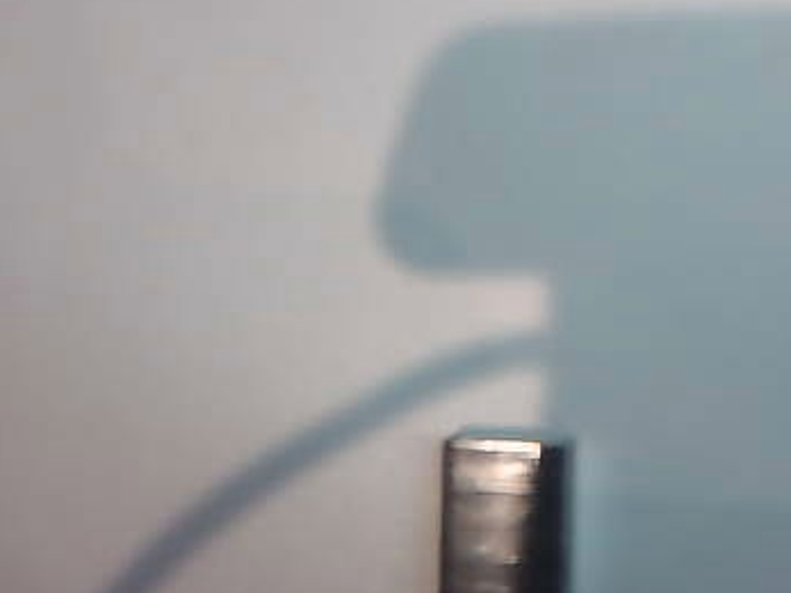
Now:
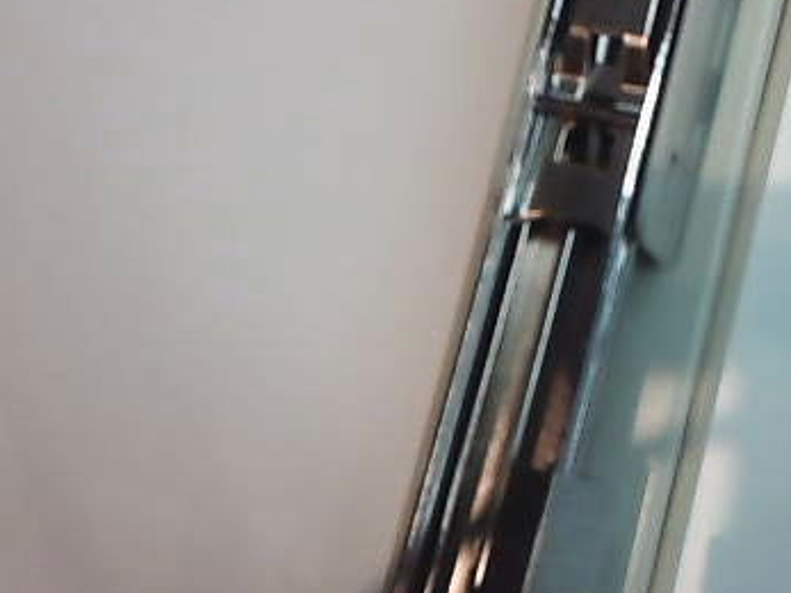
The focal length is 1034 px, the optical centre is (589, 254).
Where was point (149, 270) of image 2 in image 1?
out of view
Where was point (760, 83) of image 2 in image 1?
out of view
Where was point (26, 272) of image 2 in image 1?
out of view
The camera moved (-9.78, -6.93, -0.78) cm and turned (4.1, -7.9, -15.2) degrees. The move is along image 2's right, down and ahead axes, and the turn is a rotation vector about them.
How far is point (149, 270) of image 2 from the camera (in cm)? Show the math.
Match in image 1: out of view, so can't triangulate
Estimated depth ≈ 16.0 cm
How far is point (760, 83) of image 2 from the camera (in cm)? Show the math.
Match in image 1: out of view, so can't triangulate
Estimated depth ≈ 13.8 cm
